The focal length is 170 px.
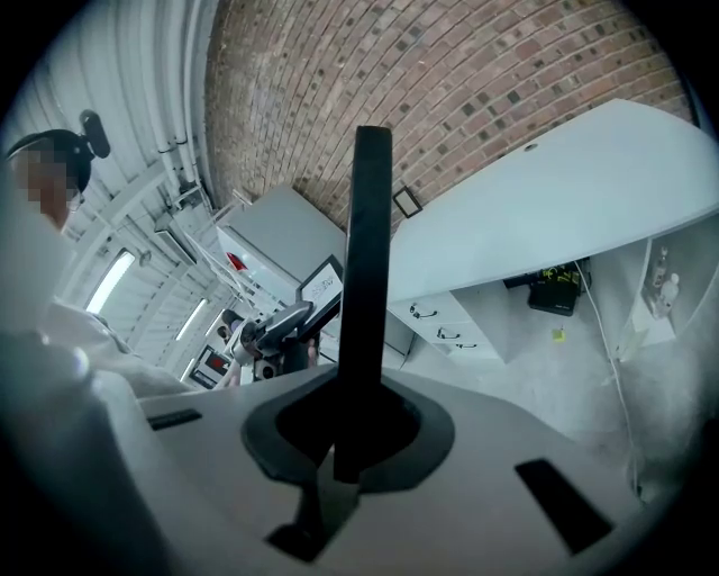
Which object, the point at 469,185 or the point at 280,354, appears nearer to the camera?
the point at 280,354

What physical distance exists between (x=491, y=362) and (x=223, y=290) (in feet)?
19.82

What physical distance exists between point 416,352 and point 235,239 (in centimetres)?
139.7

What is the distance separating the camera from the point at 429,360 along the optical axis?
1.06 m

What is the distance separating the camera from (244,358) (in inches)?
8.33

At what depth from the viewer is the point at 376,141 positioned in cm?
7.2

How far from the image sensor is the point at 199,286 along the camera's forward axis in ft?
11.31

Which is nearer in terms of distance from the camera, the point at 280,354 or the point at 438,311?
the point at 280,354

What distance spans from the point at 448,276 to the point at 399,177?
65.7 cm

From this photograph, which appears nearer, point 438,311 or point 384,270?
point 384,270

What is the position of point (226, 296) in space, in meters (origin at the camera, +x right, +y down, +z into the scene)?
(-3.999, 0.381, 4.419)

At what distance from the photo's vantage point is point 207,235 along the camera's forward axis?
116.0 centimetres

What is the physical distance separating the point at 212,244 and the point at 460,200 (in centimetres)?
174.7

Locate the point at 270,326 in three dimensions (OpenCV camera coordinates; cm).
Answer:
(-13.2, 6.5, 23.6)

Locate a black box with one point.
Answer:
(554, 290)

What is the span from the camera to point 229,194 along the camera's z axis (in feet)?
4.97

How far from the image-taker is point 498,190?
394mm

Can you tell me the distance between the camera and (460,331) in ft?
2.02
